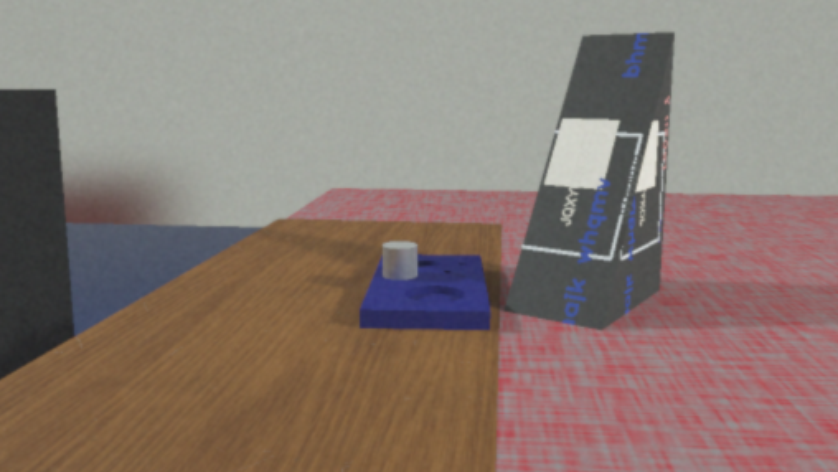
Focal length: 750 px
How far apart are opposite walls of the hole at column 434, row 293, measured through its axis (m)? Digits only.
0.034

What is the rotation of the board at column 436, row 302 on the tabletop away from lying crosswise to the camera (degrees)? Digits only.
88

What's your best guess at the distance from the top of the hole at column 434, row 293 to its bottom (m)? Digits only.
0.005

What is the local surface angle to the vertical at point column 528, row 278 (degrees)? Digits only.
31

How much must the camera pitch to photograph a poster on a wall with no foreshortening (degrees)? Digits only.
11

